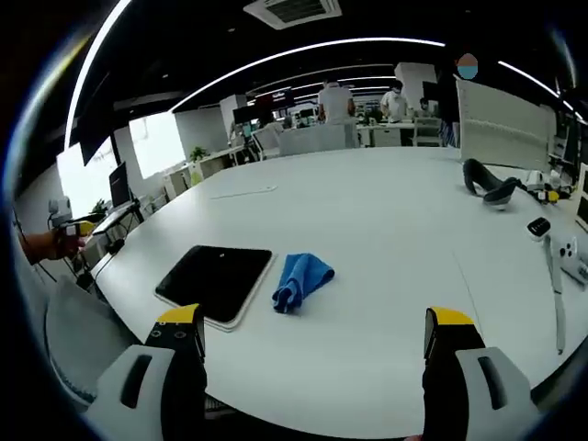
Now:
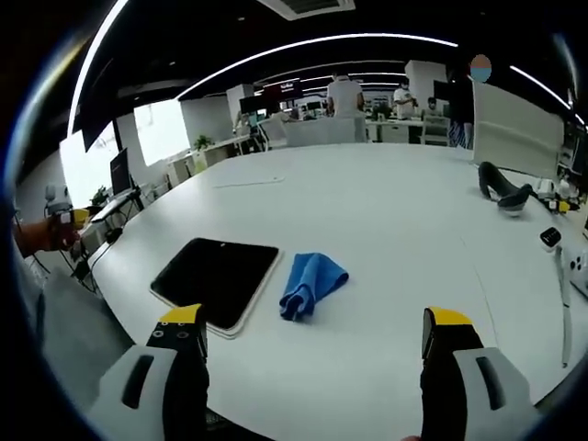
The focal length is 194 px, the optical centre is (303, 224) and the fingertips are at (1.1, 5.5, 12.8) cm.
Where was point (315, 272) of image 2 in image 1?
[303, 269]
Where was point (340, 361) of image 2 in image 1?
[328, 349]
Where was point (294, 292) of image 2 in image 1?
[284, 286]
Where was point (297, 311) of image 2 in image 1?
[287, 303]
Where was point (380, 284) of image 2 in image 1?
[366, 279]
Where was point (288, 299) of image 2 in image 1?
[279, 293]
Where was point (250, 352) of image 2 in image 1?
[247, 342]
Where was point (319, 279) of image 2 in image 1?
[307, 275]
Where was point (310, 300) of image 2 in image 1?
[298, 293]
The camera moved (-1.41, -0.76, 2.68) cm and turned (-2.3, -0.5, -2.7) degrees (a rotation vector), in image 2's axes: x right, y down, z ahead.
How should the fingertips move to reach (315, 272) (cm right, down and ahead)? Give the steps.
Same point in image 1: (303, 269)
Lens distortion: too large to triangulate
Estimated depth ≈ 23.1 cm
Right of the camera = (x − centre x) × depth / focal length = (315 − 303) × 23.1 / 194 = 1.4 cm
Down from the camera = (y − centre y) × depth / focal length = (272 − 224) × 23.1 / 194 = 5.7 cm
Offset = (right, down, depth) − fingertips = (1.4, 5.7, 23.1) − (1.1, 5.5, 12.8) = (0.3, 0.2, 10.3) cm
Between the fingers? no
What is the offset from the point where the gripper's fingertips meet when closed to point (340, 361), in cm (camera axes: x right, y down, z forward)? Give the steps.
Same point in image 1: (328, 349)
Lens distortion: too large to triangulate
Estimated depth ≈ 15.5 cm
Right of the camera ≈ 3.6 cm
Down from the camera ≈ 13.6 cm
Offset = (right, down, depth) − fingertips = (3.6, 13.6, 15.5) − (1.1, 5.5, 12.8) = (2.5, 8.1, 2.7) cm
Between the fingers? no
